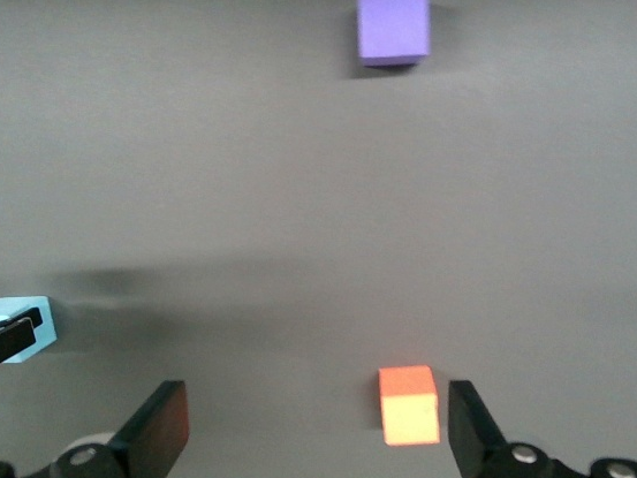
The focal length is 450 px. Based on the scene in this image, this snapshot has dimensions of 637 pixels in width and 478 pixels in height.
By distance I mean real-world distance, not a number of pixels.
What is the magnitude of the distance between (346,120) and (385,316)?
0.751 feet

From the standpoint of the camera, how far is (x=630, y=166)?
45.9 cm

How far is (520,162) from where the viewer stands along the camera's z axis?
469 millimetres

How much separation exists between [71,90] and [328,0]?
29.5cm

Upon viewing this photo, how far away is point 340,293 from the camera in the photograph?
1.716ft

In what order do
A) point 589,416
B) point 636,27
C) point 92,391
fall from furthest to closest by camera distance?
point 92,391, point 589,416, point 636,27

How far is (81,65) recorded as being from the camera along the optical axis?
0.488 m

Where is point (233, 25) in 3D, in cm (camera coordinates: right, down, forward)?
(-8.8, -22.1, 46.5)

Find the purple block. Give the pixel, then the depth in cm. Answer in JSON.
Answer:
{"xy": [394, 23], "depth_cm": 40.1}

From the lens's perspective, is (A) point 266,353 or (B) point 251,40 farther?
(A) point 266,353

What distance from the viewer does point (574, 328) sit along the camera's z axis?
50.7 centimetres

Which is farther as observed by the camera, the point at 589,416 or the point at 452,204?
the point at 589,416

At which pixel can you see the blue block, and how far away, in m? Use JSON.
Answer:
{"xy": [45, 333], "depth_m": 0.549}

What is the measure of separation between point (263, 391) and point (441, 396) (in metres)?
0.223

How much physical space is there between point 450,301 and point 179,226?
0.327 meters

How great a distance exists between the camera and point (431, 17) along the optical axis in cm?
44.5

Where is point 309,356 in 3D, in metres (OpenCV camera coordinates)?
(-0.011, 0.144, 0.546)

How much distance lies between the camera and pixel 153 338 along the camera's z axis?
1.835 ft

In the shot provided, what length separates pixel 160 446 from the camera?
13.3 centimetres

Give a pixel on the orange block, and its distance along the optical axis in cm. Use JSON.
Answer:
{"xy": [409, 403], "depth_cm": 49.3}
